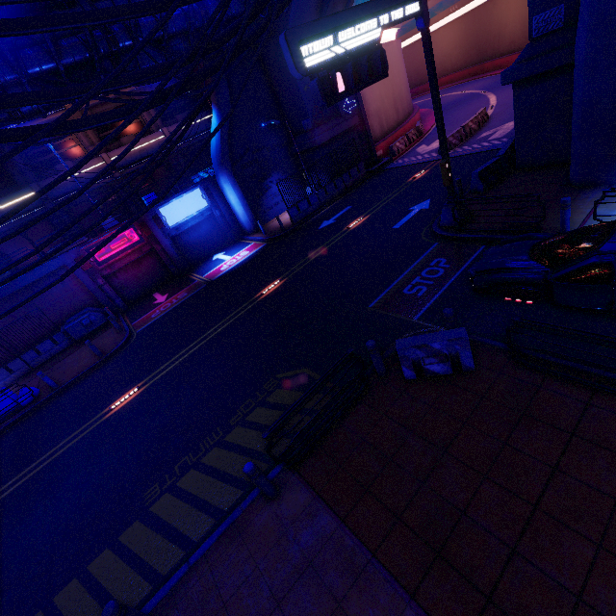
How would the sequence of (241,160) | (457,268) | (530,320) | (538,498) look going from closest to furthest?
1. (538,498)
2. (530,320)
3. (457,268)
4. (241,160)

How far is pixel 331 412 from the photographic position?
23.8 ft

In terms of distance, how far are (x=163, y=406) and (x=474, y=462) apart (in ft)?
30.9

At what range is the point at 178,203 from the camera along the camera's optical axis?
21547 millimetres

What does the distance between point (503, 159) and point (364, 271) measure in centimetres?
834

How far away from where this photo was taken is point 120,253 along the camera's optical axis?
20.3m

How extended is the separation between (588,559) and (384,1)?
11918mm

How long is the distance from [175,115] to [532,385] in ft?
102

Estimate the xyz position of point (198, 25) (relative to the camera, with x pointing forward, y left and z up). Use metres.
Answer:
(15.80, 5.60, 14.49)

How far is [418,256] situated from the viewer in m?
11.7

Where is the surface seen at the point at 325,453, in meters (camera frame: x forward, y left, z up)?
(6.47, -0.37, -3.06)

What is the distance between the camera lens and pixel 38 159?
71.1 ft

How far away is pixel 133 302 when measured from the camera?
72.5ft

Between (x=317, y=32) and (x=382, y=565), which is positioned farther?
(x=317, y=32)

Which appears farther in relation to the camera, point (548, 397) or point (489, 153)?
point (489, 153)

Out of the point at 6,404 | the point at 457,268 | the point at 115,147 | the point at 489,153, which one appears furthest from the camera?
the point at 115,147

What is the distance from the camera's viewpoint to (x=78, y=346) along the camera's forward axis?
18641 mm

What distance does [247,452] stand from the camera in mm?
7539

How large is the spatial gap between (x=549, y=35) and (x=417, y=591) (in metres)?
16.8

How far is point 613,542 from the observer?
12.8 feet

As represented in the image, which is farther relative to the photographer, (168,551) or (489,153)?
(489,153)

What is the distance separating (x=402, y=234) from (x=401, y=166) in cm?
1156

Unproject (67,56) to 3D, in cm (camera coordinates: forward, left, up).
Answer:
(1302, 1015, 1064)
